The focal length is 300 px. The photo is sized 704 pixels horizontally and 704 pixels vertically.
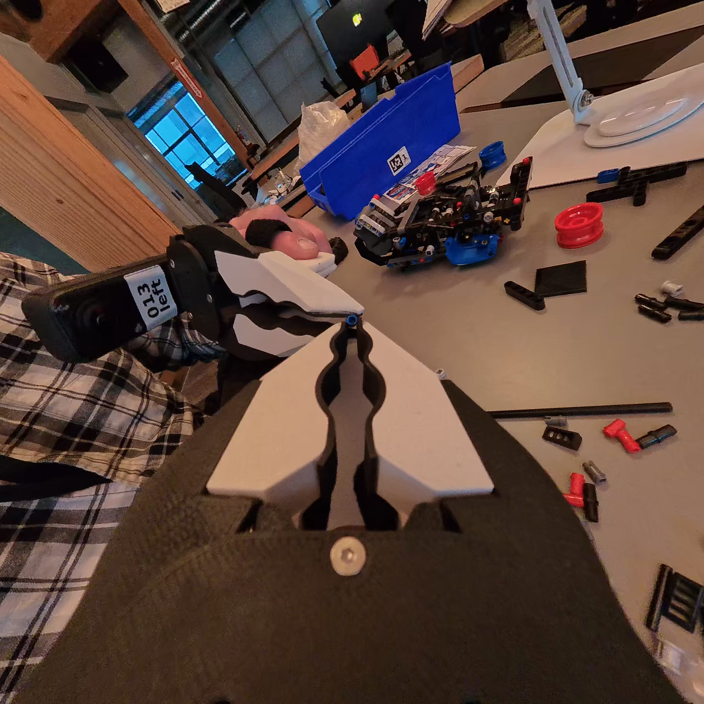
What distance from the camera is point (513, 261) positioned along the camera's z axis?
0.886 feet

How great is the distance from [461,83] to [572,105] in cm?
56.6

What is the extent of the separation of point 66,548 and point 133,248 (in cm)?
69.3

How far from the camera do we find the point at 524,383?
19.4 cm

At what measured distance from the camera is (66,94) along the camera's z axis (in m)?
3.481

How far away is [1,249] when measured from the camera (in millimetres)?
2607

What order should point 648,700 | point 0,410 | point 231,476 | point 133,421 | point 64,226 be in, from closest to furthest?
point 648,700
point 231,476
point 0,410
point 133,421
point 64,226

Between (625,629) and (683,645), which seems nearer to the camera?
(625,629)

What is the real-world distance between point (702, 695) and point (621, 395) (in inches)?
4.49

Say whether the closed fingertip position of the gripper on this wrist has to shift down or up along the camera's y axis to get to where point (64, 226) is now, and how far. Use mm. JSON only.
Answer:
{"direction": "up", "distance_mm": 256}

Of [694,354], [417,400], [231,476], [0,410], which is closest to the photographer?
[231,476]

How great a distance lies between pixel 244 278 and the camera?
176 millimetres

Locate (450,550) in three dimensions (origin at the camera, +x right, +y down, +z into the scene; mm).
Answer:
(17, 34, 50)

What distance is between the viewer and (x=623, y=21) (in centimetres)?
165.0

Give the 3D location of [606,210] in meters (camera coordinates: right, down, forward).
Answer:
(0.213, -0.118, 0.247)

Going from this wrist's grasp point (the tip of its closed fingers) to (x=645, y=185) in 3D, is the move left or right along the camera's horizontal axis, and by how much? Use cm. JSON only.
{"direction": "right", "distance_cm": 22.9}

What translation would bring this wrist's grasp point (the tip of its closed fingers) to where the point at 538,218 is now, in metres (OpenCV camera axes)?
(0.181, -0.115, 0.135)

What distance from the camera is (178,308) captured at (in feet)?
0.755

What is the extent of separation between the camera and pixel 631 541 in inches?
4.96

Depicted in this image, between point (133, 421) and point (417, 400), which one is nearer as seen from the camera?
point (417, 400)

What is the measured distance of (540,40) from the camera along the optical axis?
8.108ft

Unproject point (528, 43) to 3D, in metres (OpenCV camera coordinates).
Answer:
(1.557, -2.718, 2.605)

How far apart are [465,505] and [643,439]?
14.0 centimetres

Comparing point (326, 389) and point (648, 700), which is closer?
point (648, 700)

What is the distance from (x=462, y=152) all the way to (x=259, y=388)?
0.561 m

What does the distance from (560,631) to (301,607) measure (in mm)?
37

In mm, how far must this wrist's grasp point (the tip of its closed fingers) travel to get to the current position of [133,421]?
262
